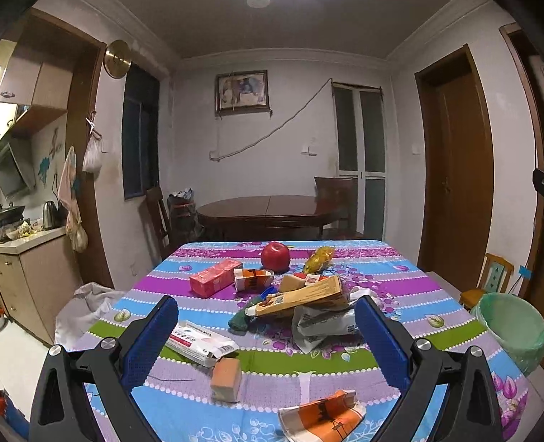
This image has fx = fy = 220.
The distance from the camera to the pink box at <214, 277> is eighteen inches.
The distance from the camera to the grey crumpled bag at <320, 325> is twelve inches.
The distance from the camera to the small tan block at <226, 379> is eight inches.
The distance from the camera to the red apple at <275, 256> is twenty-two inches.
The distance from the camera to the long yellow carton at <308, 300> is twelve inches.
